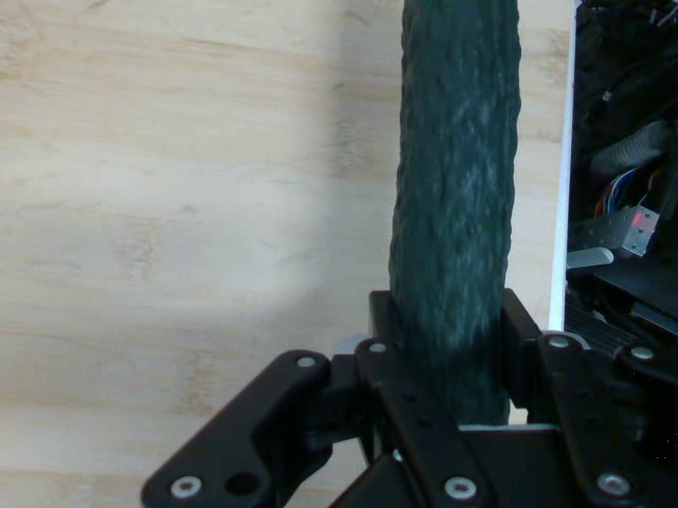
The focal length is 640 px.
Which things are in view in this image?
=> In view are a black gripper, a dark green cucumber-like object, a light wooden surface, and some wires and a metal box in a dark area.
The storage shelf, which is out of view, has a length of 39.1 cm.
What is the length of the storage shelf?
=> 39.1 cm.
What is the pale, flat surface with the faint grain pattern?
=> A light wooden surface.
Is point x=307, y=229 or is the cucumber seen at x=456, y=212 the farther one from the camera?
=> Point x=307, y=229.
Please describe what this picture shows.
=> A black robotic gripper holds a long, dark green, bumpy object resembling a cucumber above a light wooden surface, with wiring and equipment visible to the right.
